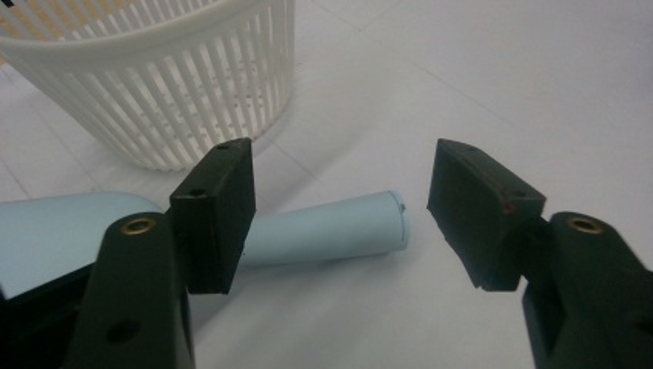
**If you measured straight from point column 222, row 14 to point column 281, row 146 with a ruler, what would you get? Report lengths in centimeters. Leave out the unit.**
9.0

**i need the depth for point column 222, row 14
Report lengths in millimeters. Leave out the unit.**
129

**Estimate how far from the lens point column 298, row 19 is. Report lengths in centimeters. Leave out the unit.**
26.9

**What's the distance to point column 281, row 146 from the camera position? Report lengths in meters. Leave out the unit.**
0.208

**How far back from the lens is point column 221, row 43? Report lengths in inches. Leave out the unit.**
5.9

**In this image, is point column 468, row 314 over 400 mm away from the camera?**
no

